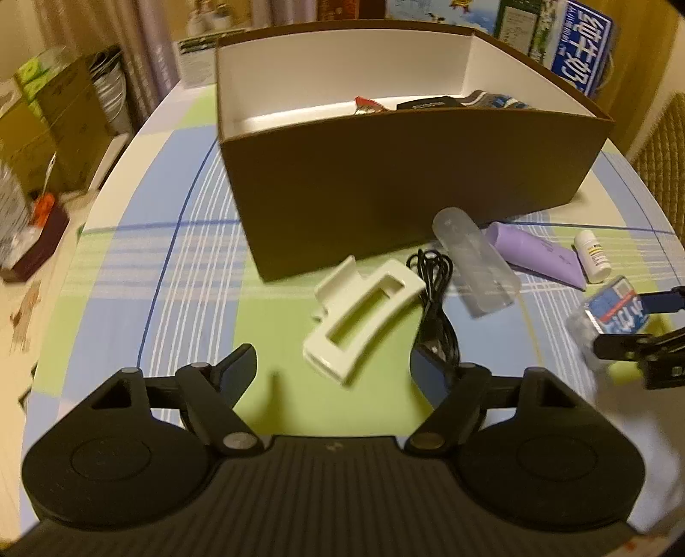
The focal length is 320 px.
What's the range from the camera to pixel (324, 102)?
367 millimeters
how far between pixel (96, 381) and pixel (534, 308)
344 millimeters
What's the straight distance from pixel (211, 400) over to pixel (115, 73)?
1470 millimeters
